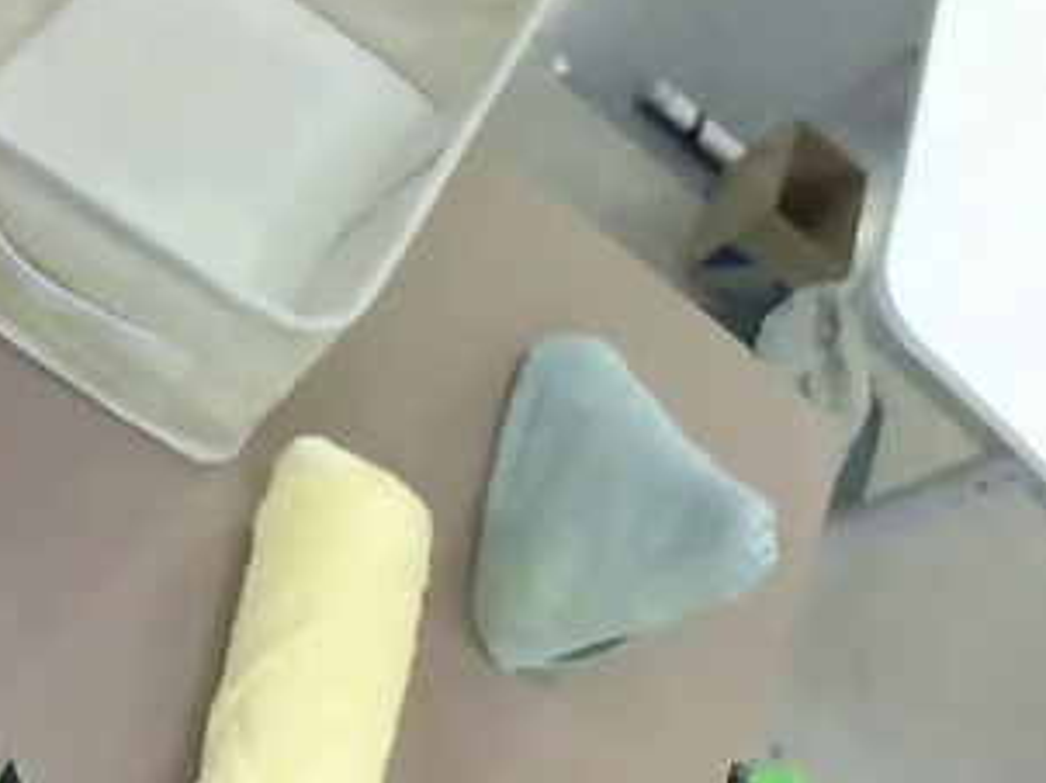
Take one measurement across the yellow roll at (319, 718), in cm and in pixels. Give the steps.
Real size ≈ 7.4 cm
Edge pixels: (217, 694), (392, 736)
Size in pixels = √((392 − 217)² + (736 − 694)²) = 180 px
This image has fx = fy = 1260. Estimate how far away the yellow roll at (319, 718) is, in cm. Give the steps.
Distance from the camera = focal length × real size / size in pixels = 1260 × 7.4 / 180 = 51.8 cm
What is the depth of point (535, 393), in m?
0.66
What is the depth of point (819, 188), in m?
1.99
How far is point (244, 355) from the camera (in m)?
0.49
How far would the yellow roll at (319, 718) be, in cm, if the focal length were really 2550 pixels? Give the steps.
Distance from the camera = focal length × real size / size in pixels = 2550 × 7.4 / 180 = 104.8 cm
